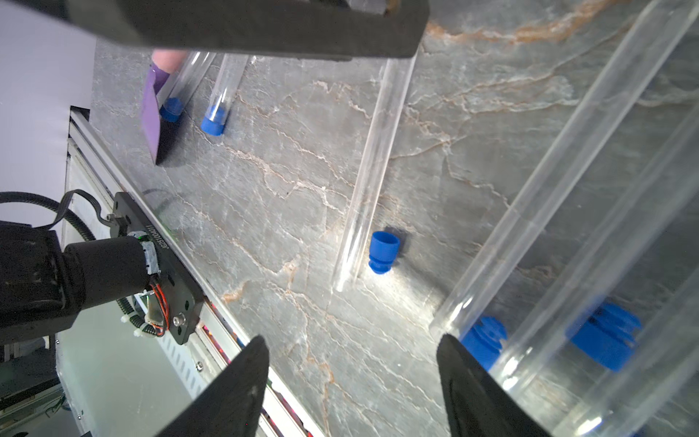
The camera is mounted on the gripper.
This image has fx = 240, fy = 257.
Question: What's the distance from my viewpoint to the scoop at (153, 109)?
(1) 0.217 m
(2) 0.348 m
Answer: (1)

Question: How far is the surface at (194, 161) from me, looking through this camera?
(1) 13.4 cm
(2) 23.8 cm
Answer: (2)

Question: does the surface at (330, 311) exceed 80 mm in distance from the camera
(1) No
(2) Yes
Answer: (2)

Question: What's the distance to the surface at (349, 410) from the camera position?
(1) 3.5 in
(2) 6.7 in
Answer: (2)

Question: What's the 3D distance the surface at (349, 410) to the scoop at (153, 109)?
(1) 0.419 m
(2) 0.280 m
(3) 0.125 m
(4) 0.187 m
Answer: (2)

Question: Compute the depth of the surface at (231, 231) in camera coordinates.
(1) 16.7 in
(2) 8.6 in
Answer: (2)

